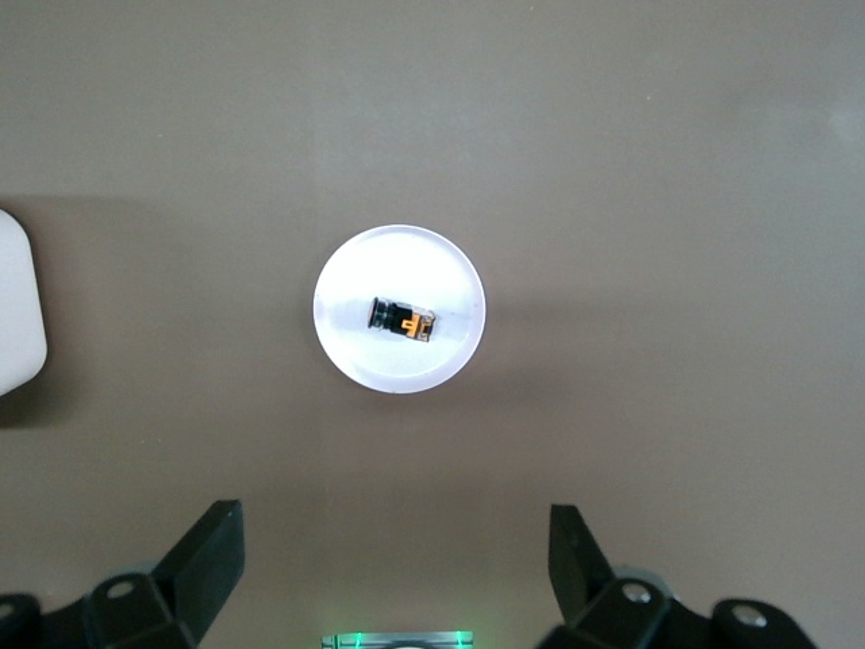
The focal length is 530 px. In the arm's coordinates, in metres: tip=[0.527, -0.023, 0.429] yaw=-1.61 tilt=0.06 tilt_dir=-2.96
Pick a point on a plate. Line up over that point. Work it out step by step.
Plate: pixel (407, 267)
Spot straight below the gripper: (416, 318)
Offset right in the image: about -0.009 m
Offset up in the image: about 0.052 m
Image right, in the arm's axes = (cos(yaw), sin(yaw)) = (cos(-1.61), sin(-1.61)) = (-0.039, -0.999)
Image up, in the arm's axes = (-sin(yaw), cos(yaw)) = (0.999, -0.039)
Move = offset right * image right + offset up * image up = -0.009 * (-0.039, -0.999) + 0.052 * (0.999, -0.039) = (0.052, 0.007) m
New position = tip + move = (0.527, -0.023) + (0.052, 0.007) = (0.579, -0.016) m
Length of the move = sqrt(0.052^2 + 0.007^2) = 0.052 m
Already lined up (within 0.02 m)? 0.052 >= 0.02, so no
